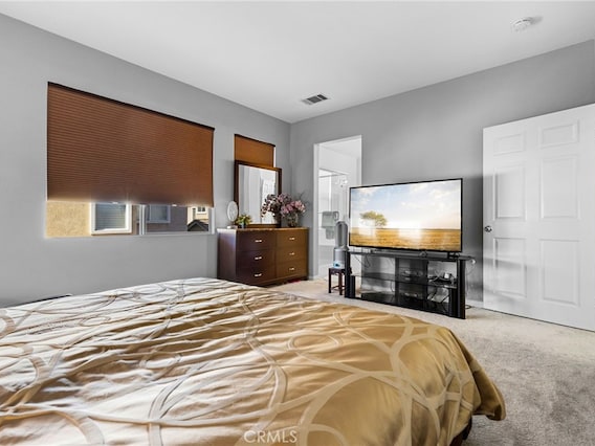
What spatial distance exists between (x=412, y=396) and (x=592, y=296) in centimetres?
307

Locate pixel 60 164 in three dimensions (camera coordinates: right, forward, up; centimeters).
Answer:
(-229, 310, 56)

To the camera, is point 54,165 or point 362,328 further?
point 54,165

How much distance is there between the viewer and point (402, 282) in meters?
3.75

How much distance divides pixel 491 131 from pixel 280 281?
3419 mm

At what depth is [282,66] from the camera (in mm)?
3685

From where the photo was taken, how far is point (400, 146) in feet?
14.5

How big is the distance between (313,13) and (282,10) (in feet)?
0.89

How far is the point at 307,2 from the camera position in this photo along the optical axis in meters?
2.63

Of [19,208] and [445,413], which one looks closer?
[445,413]

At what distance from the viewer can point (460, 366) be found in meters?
1.21

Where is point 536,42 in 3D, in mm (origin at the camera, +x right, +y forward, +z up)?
(2402, 3161, 1811)

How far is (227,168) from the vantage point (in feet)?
15.2

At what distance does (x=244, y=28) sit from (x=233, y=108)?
5.93 feet

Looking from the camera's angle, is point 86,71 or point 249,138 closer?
point 86,71

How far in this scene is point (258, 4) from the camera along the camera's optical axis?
2.66m

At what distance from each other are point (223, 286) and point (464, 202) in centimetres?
319

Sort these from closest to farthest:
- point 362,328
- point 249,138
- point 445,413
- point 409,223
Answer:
point 445,413
point 362,328
point 409,223
point 249,138

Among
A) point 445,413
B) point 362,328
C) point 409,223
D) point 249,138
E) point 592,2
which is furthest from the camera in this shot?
point 249,138

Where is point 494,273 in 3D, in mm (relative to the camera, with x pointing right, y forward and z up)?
(2199, 3514, -565)

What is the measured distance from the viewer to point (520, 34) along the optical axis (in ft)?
9.97

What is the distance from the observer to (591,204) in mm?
2864

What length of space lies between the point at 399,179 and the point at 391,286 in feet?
4.88
